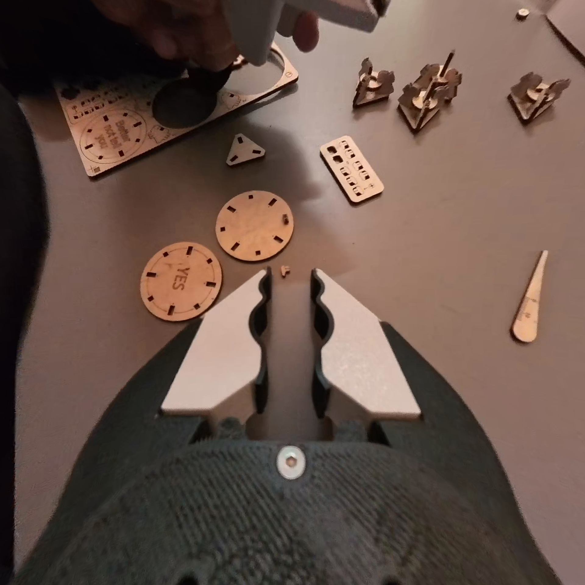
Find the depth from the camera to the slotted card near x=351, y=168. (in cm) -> ~17.3 centimetres.
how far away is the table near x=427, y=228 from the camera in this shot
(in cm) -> ~16.1 centimetres.
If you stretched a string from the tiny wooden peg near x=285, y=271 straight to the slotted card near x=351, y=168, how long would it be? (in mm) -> ~89 millimetres.
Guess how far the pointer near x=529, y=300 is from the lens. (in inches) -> ~5.6 inches.
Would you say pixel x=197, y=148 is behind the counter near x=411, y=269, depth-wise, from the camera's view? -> Yes.
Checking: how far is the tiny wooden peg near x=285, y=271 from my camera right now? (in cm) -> ~15.5 centimetres.
